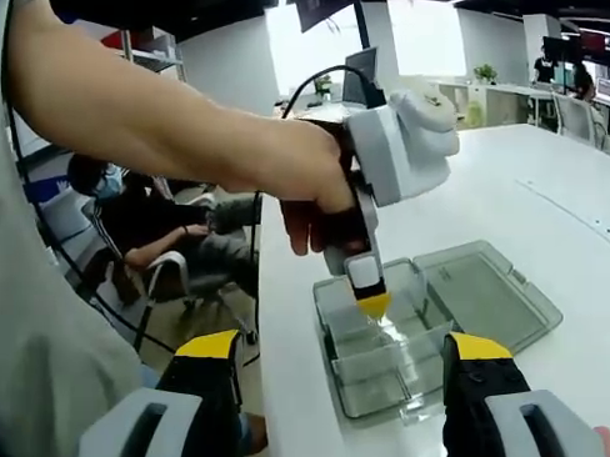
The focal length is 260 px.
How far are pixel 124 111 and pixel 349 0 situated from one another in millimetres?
834

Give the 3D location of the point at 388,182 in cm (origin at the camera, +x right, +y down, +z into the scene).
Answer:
(5.2, -2.9, 15.9)

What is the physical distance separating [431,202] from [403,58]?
15.191 ft

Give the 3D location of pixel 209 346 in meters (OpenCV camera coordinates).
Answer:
(-0.040, 0.048, 0.095)

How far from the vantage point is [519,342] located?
0.17 m

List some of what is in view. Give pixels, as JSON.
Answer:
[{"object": "box", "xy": [383, 346]}]

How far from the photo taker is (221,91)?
12.761 ft

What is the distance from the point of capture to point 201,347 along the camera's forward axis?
9.4cm

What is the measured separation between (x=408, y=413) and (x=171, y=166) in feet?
0.89

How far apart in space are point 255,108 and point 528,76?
5802 millimetres

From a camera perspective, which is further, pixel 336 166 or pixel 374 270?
pixel 374 270

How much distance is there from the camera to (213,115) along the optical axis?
14.4cm

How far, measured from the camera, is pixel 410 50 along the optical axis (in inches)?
142.99

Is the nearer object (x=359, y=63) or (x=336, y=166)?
(x=336, y=166)

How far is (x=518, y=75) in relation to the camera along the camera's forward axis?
3486mm

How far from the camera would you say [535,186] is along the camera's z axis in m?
0.41

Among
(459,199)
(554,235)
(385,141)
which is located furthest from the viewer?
(459,199)

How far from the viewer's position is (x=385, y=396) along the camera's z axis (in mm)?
200
